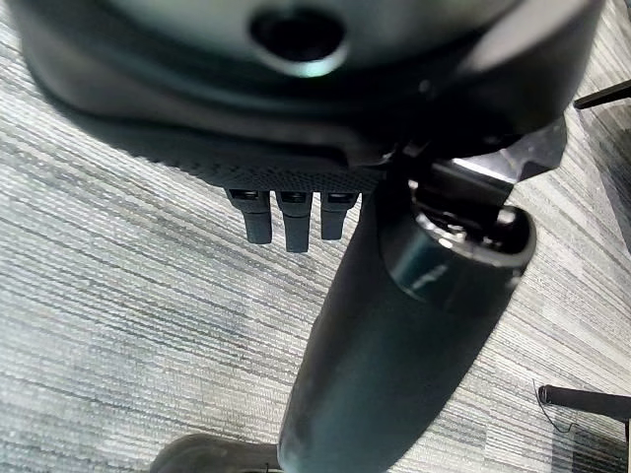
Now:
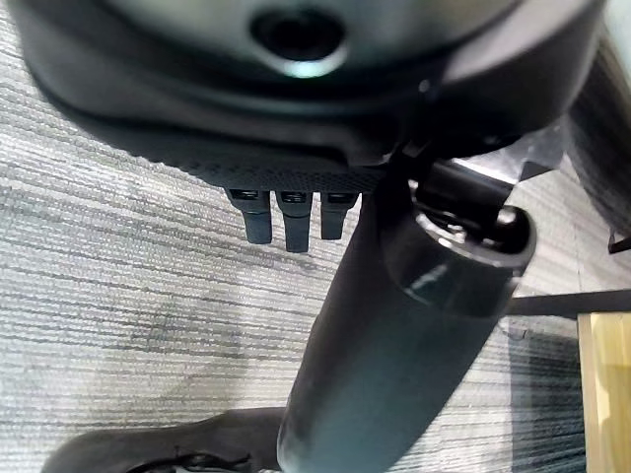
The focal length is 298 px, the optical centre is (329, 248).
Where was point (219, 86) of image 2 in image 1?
on the gripper
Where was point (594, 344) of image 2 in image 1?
out of view
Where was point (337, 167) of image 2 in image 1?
on the gripper
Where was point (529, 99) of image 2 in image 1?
on the gripper
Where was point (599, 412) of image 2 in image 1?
out of view
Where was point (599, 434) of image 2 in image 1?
out of view
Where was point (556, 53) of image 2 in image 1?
on the gripper
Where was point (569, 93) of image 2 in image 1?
on the gripper
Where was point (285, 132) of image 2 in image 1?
on the gripper
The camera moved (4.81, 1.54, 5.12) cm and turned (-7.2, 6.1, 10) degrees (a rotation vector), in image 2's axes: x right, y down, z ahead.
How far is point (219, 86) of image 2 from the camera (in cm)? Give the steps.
Match in image 1: it moves with the camera, so can't triangulate
Estimated depth ~ 4.5 cm
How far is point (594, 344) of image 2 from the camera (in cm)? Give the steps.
Match in image 1: out of view, so can't triangulate
Estimated depth ~ 33.7 cm
